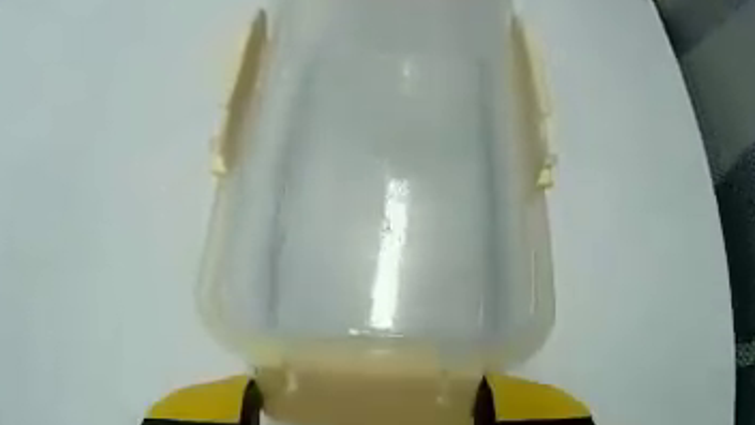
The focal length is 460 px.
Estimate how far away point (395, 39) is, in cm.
24.1
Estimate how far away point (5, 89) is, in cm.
26.9
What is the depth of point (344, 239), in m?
0.194
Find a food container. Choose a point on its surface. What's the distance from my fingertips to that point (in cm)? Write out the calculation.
Where the fingertips would meet: at (378, 341), depth ≈ 12.4 cm
Food container: at (380, 269), depth ≈ 18.8 cm
Forward = object depth - fingertip depth = 18.8 - 12.4 = 6.4 cm
Right of the fingertips ≈ 0.0 cm
Down from the fingertips ≈ -0.7 cm
Straight-line distance = √(forward² + right² + down²) = √(6.4² + 0.0² + (-0.7)²) = 6.4 cm
